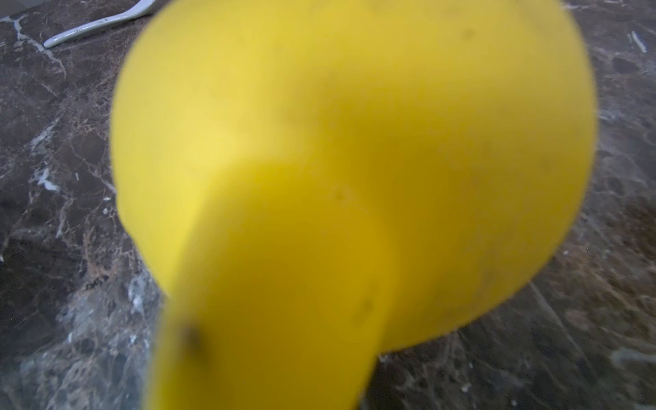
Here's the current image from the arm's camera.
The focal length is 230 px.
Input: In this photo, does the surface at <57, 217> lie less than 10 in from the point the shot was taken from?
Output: yep
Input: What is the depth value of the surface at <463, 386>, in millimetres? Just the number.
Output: 90
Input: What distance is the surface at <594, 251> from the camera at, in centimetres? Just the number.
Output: 11.0
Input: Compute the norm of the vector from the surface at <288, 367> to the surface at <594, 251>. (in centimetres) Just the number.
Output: 14.8
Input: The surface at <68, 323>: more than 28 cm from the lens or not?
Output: nope
